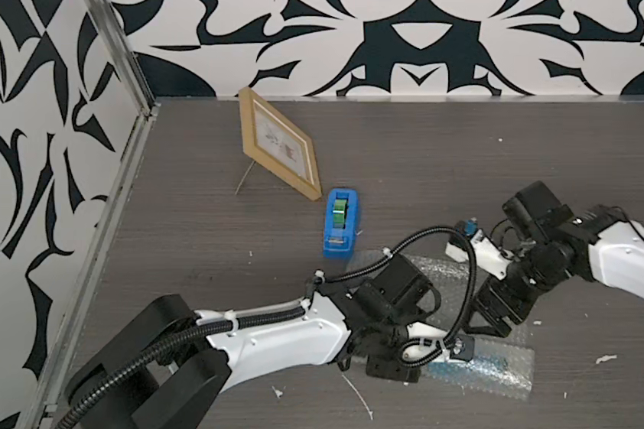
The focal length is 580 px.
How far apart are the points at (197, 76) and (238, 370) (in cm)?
87.3
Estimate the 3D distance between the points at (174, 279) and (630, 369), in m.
0.744
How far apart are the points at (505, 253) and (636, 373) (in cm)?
30.4
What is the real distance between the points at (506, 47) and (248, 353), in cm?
86.7
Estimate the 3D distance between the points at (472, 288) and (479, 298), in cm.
2.7
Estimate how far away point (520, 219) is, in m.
0.737
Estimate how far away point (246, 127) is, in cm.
95.2
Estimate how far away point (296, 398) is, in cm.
85.2
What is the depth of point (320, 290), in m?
0.647
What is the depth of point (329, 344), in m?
0.604
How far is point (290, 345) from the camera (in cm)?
54.6
